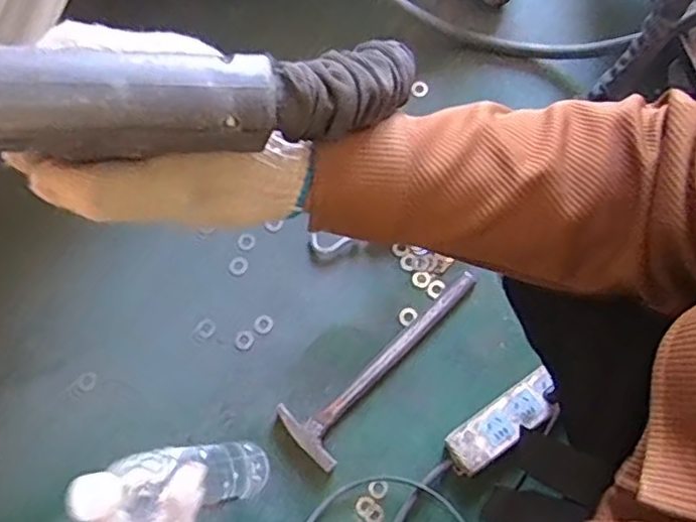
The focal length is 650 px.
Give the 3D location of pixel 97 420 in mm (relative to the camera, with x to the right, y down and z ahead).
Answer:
(-317, 202, 845)

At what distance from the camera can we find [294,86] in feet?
0.949

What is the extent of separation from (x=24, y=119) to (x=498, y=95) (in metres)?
0.767

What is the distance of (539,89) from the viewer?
900 millimetres

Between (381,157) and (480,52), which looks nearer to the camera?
(381,157)

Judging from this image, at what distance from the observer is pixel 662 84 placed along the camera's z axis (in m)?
0.881

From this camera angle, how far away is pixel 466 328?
2.774 feet

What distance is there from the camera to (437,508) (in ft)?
2.512

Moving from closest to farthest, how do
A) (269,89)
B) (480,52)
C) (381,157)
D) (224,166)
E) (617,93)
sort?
(269,89)
(224,166)
(381,157)
(617,93)
(480,52)

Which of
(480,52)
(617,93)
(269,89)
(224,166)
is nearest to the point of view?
(269,89)

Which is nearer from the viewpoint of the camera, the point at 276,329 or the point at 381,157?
the point at 381,157

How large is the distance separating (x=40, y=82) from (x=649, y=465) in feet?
1.009

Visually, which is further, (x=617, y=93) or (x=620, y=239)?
(x=617, y=93)

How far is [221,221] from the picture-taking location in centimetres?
33.0

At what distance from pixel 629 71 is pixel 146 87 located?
668 mm

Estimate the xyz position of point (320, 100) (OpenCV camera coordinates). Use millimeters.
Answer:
(-12, -73, 298)

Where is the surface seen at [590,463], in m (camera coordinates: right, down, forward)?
(0.166, 0.138, 0.438)

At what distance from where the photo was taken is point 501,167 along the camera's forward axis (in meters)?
0.363

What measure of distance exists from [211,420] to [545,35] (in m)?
0.714

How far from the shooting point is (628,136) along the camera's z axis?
36.3cm

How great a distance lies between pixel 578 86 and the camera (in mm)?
873

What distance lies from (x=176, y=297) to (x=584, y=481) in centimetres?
58.1

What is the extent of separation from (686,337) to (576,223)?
9.6 cm
